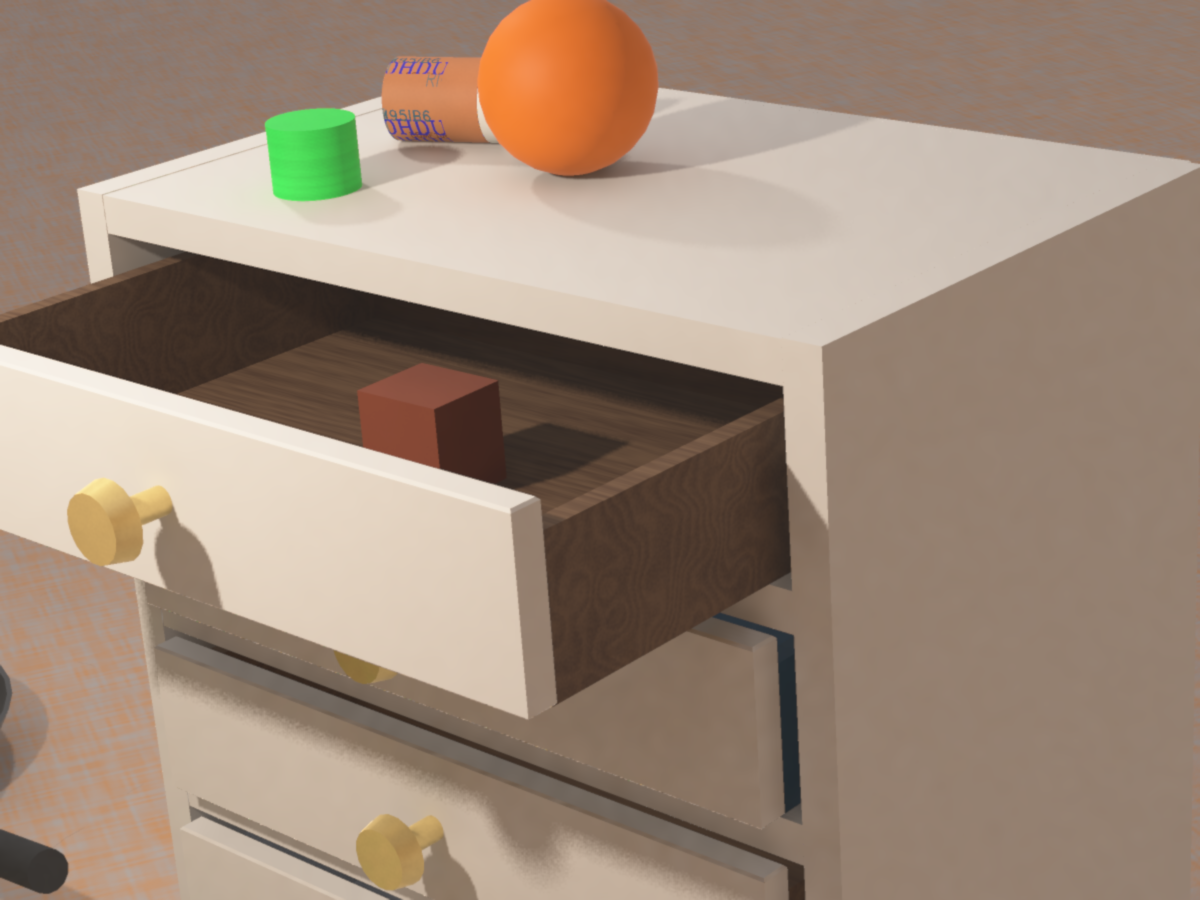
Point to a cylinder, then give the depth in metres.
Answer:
(313, 154), 0.933 metres

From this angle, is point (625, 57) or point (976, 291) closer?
point (976, 291)

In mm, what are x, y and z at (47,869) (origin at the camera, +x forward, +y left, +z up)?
(1219, 264, -201)

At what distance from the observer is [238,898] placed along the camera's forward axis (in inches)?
40.85

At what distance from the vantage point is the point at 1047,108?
8.875 ft

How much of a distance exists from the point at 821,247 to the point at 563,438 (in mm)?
130

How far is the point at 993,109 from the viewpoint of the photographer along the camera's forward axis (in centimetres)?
271.7

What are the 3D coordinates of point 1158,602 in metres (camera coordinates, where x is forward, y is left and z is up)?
(0.942, -0.206, -0.056)

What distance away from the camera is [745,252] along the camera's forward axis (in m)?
0.844

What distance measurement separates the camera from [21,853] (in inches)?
48.18

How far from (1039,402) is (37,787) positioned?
776 mm

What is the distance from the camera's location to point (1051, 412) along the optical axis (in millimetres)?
857

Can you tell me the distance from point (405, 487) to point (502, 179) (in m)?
0.255

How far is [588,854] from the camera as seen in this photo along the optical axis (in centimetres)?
87.9

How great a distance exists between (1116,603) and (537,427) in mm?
218

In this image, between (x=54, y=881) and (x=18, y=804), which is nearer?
(x=54, y=881)

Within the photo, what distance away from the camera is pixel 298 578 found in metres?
0.770

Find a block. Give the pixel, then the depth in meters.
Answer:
[436,421], 0.852 meters

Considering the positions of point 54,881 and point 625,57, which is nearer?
point 625,57
